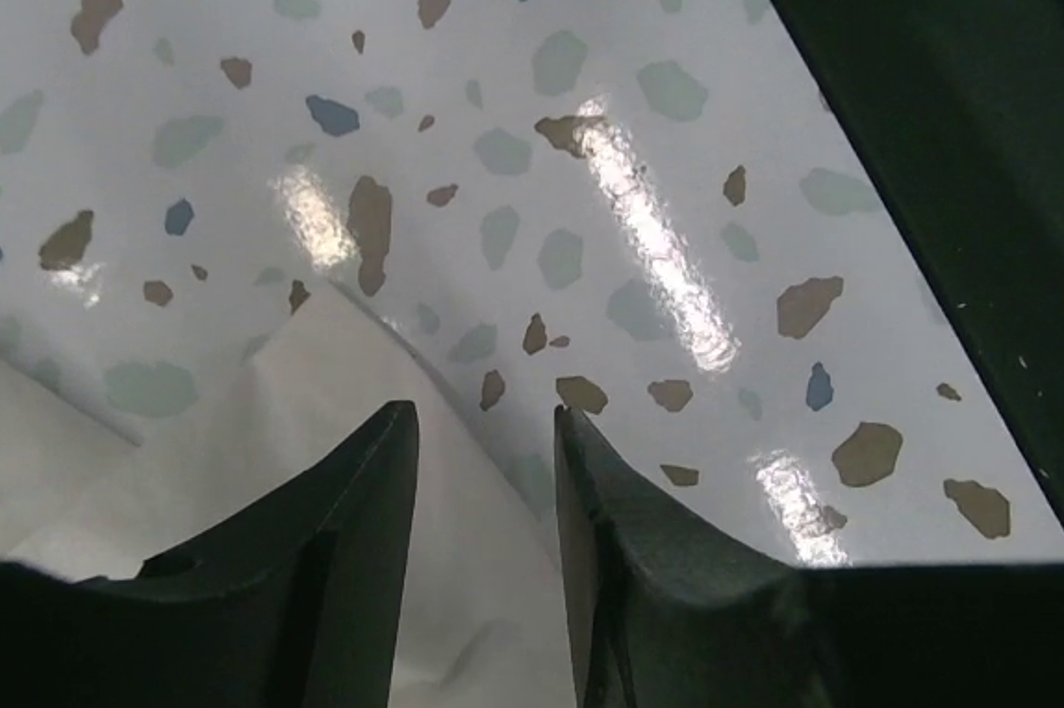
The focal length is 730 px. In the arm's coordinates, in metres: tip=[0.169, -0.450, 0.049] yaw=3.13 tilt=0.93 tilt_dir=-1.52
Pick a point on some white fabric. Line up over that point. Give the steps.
White fabric: pixel (23, 479)
Spot straight below the gripper: (500, 406)
Error right in the image ≈ -0.126 m
Error up in the image ≈ -0.021 m
Image right, in the arm's axes = (cos(yaw), sin(yaw)) = (cos(3.13), sin(3.13)) = (-1.000, 0.012)
Image up, in the arm's axes = (-sin(yaw), cos(yaw)) = (-0.012, -1.000)
Move = error right · image right + error up · image up = -0.126 · (-1.000, 0.012) + (-0.021) · (-0.012, -1.000) = (0.126, 0.019) m
Goal = tip + move = (0.169, -0.450) + (0.126, 0.019) = (0.295, -0.431) m
Distance to move = √(0.126² + 0.019²) = 0.127 m
Already lined up (within 0.02 m)? 0.127 ≥ 0.02, so no
